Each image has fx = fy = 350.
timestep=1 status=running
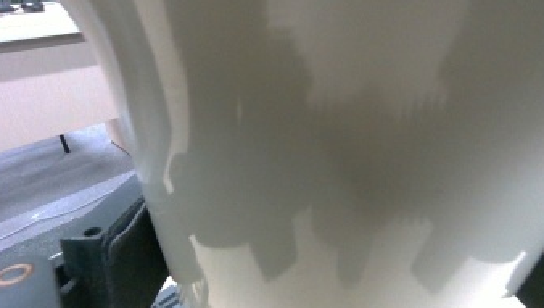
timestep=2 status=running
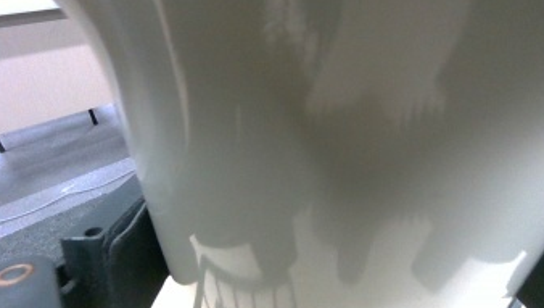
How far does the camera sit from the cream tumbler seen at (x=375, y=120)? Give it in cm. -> 4.6
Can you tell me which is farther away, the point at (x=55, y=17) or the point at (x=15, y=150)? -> point at (x=15, y=150)
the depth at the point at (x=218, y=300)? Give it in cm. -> 7.0
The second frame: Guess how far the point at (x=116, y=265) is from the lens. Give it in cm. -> 6.9
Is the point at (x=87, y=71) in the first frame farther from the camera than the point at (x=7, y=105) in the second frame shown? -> Yes.
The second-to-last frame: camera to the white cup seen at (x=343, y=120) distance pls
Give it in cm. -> 4.4
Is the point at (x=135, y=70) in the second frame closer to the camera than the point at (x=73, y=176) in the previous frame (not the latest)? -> Yes.
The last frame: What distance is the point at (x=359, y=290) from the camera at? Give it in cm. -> 6.3
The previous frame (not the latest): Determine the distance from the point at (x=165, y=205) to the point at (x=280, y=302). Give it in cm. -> 2.7
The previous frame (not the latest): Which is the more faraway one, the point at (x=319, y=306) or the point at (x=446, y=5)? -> point at (x=319, y=306)
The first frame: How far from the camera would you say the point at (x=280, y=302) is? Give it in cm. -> 6.4
